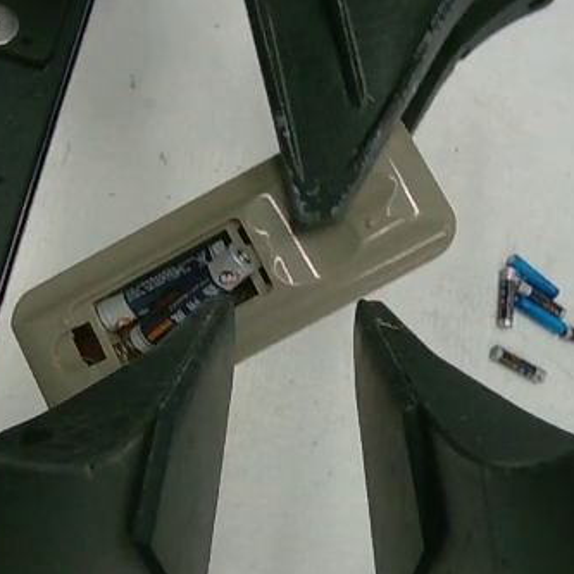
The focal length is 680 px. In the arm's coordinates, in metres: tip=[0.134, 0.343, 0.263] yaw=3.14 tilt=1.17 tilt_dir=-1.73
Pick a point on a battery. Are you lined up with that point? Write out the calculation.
Battery: at (233, 264)
Going straight down, the gripper lands at: (242, 338)
Offset right in the picture ≈ -0.003 m
Offset up in the picture ≈ 0.021 m
Picture right, in the arm's axes = (cos(yaw), sin(yaw)) = (cos(3.14), sin(3.14)) = (-1.000, 0.002)
Picture up, in the arm's axes = (-sin(yaw), cos(yaw)) = (-0.002, -1.000)
Move = offset right × picture right + offset up × picture up = -0.003 × (-1.000, 0.002) + 0.021 × (-0.002, -1.000) = (0.003, -0.021) m
New position = tip + move = (0.134, 0.343) + (0.003, -0.021) = (0.137, 0.322) m
Distance to move = √(0.003² + (-0.021)²) = 0.021 m
Lined up (within 0.02 m)? 0.021 ≥ 0.02, so no
